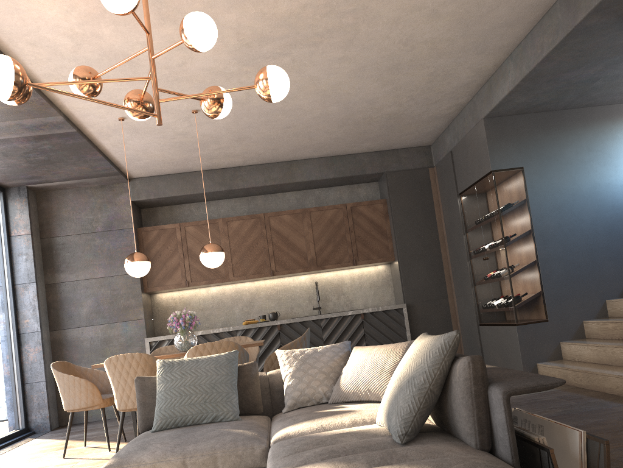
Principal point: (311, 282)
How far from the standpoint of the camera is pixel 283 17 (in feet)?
12.5

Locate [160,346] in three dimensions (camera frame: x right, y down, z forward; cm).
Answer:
(-192, 80, 684)

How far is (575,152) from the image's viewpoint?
18.6 ft

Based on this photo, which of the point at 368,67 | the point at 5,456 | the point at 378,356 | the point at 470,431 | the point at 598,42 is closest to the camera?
the point at 470,431

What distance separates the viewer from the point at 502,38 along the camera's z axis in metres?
4.57

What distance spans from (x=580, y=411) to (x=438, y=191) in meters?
4.04

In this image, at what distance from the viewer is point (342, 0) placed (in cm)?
371

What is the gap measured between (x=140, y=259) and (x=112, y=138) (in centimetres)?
154

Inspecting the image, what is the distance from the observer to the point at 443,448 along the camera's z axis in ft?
6.41

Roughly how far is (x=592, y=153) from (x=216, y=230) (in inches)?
180

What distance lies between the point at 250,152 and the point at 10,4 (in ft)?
11.6

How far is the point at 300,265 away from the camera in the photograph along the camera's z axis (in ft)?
23.8

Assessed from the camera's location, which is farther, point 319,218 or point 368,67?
point 319,218

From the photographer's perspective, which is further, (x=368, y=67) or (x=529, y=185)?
(x=529, y=185)

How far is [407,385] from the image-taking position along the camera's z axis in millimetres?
2189

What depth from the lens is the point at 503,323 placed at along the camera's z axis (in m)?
5.82

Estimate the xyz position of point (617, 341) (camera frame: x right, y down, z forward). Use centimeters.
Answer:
(278, 53, 487)

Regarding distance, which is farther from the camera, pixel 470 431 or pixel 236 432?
pixel 236 432

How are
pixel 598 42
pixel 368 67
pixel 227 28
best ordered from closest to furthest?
pixel 227 28
pixel 598 42
pixel 368 67

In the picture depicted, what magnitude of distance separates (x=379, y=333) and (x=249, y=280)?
1889 millimetres

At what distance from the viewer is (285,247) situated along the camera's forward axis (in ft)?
23.8

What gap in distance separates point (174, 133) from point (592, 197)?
4465 millimetres

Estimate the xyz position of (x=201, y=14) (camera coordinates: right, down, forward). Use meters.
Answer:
(-0.55, -1.34, 2.68)
